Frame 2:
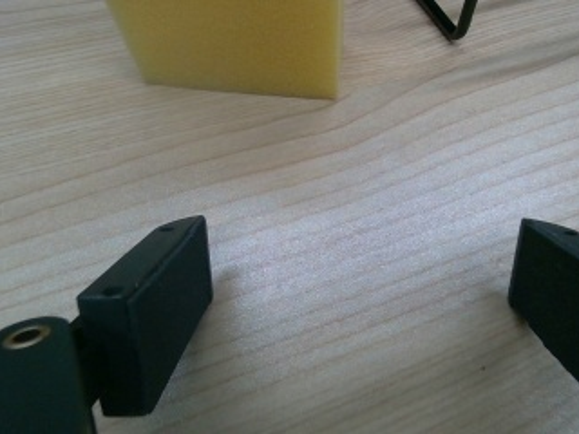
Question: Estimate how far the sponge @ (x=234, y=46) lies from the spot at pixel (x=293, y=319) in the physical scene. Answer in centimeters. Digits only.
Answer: 8.3

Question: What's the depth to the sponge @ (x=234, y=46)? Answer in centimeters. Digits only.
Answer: 12.1

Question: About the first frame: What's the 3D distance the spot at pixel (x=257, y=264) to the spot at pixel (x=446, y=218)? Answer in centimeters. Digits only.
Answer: 5.5

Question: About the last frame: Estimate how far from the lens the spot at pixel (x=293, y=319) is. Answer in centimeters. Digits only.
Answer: 10.0

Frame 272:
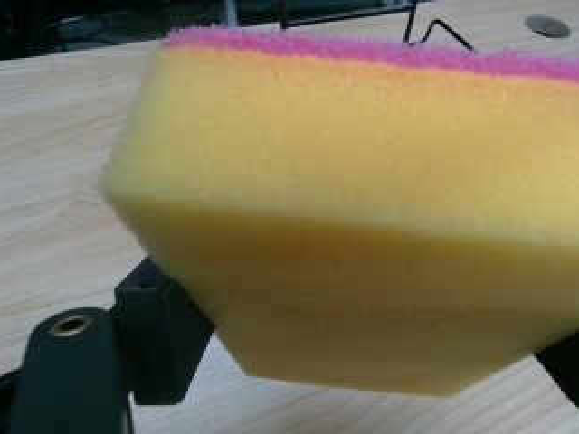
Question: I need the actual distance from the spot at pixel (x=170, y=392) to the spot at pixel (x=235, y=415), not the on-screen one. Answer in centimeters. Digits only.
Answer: 12.0

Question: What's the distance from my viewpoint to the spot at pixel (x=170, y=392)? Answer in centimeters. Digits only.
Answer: 7.5

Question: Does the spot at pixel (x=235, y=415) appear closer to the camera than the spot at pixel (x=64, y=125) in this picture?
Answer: Yes.

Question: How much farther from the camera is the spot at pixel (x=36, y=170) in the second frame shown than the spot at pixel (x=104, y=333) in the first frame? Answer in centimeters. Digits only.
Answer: 20.5

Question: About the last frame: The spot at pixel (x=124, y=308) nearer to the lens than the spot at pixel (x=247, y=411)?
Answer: Yes.

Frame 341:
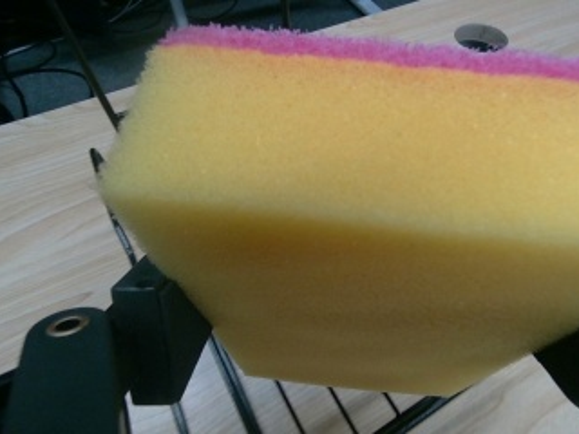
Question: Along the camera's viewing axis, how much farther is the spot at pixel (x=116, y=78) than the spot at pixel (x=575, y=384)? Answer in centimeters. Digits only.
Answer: 134.3

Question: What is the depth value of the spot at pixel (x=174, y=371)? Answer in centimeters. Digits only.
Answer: 7.5

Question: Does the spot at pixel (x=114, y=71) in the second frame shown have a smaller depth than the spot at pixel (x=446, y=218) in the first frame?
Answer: No.

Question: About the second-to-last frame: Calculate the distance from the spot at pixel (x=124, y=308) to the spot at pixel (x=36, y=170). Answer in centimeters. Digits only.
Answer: 24.5

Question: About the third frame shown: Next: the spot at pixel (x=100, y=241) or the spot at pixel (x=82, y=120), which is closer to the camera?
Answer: spot at pixel (x=100, y=241)

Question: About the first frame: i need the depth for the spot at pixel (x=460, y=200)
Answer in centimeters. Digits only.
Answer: 11.3

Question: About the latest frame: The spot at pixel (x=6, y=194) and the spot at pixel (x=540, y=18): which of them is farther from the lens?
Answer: spot at pixel (x=540, y=18)

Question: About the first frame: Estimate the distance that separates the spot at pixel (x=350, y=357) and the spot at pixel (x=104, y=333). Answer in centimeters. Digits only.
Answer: 5.6

